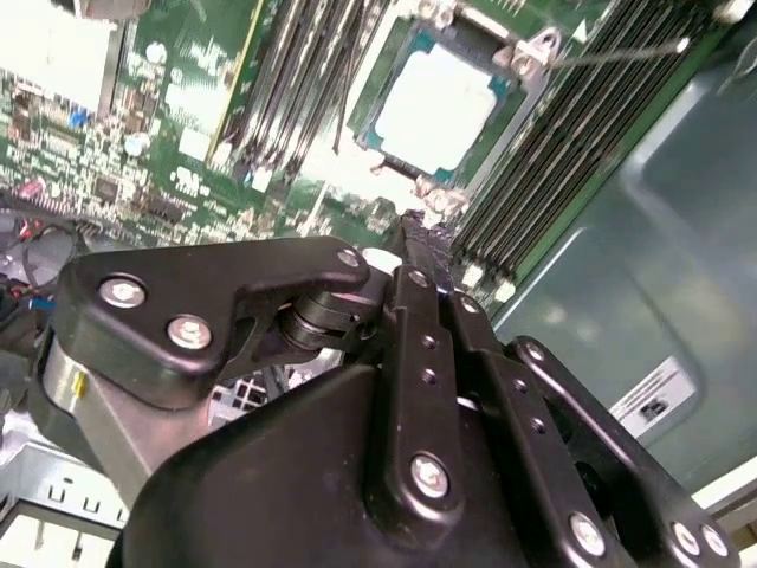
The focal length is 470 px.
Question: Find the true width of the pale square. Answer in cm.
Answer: 4.3

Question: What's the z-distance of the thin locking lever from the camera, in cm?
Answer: 19.4

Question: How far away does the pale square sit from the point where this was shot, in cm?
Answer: 20.3

